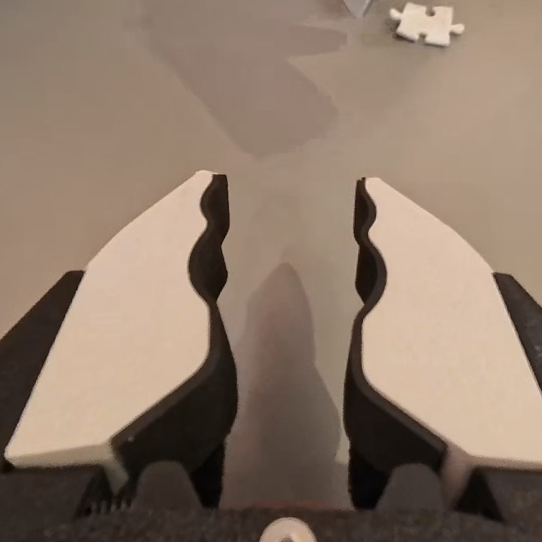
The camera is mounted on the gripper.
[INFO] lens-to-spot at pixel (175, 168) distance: 205 mm.
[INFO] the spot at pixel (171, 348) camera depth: 79 mm.
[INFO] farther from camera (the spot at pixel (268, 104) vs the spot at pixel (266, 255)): The spot at pixel (268, 104).
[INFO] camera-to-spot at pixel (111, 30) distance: 238 mm.
